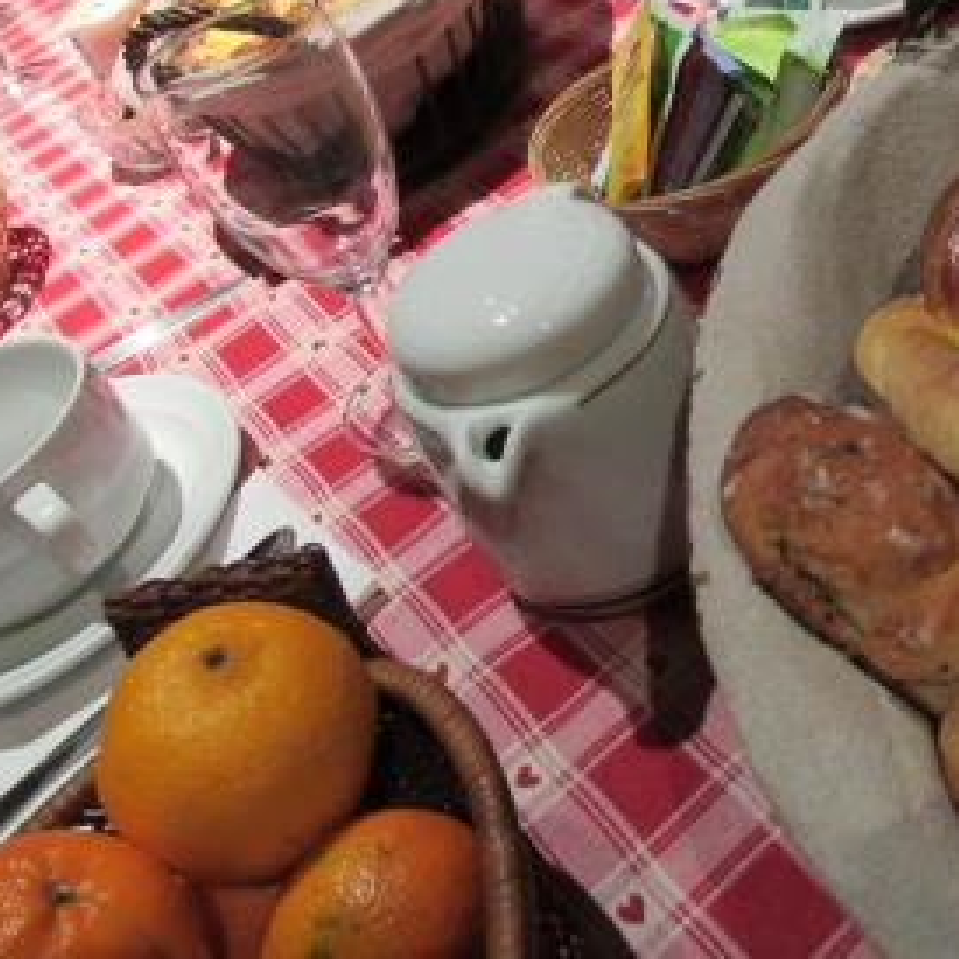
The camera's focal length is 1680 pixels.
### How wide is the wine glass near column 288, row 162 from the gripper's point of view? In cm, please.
In reality, the wine glass near column 288, row 162 is 7.0 centimetres wide.

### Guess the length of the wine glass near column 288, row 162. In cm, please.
The length of the wine glass near column 288, row 162 is about 17.8 centimetres.

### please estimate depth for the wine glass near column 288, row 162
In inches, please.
The wine glass near column 288, row 162 sits 24.4 inches from the camera.

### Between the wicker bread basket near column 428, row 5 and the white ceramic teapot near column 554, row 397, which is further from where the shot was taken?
Between the white ceramic teapot near column 554, row 397 and the wicker bread basket near column 428, row 5, the object deeper in the scene is the wicker bread basket.

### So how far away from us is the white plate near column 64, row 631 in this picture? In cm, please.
The white plate near column 64, row 631 lies at roughly 55.6 centimetres from the camera.

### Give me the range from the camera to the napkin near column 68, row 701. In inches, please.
Looking through the camera, the napkin near column 68, row 701 is about 21.3 inches away.

